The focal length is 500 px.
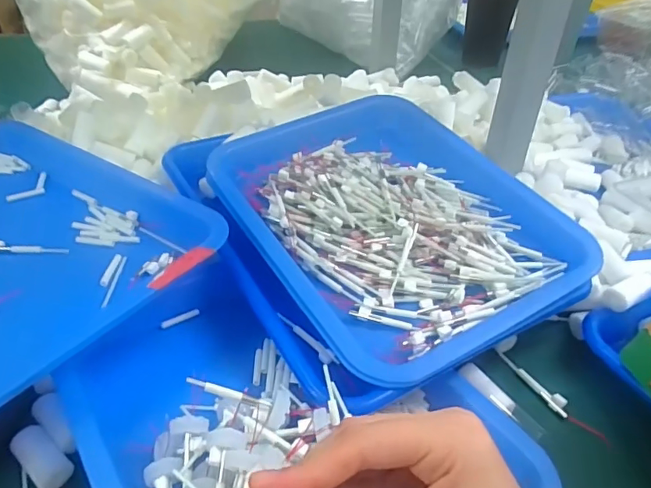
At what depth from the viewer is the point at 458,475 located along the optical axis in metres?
0.18

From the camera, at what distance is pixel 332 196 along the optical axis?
40.7cm

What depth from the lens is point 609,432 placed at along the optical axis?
13.39 inches

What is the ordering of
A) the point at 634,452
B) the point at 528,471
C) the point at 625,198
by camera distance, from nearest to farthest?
the point at 528,471
the point at 634,452
the point at 625,198

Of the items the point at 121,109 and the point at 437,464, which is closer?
the point at 437,464

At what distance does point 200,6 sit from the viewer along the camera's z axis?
0.71 metres

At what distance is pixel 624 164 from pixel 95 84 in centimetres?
67.2

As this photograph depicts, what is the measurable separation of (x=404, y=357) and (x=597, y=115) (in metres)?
0.53

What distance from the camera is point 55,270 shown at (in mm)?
360

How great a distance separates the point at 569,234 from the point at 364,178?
0.17m

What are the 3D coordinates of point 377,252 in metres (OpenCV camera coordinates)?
(0.040, 0.007, 0.386)

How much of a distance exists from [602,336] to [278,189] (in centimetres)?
27.5

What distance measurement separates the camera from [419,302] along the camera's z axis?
363mm

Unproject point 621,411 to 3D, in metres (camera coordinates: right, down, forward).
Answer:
(0.207, 0.117, 0.349)

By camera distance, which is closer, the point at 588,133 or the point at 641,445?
the point at 641,445

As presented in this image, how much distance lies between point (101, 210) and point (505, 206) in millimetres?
346

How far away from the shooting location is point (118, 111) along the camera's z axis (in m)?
0.52

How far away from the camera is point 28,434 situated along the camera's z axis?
318 mm

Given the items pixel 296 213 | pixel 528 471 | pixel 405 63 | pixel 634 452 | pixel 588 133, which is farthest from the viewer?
pixel 405 63

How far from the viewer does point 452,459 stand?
0.595ft

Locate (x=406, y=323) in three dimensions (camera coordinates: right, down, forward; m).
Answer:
(0.056, 0.056, 0.348)

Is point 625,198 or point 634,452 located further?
point 625,198

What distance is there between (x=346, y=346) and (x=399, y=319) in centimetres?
4.8
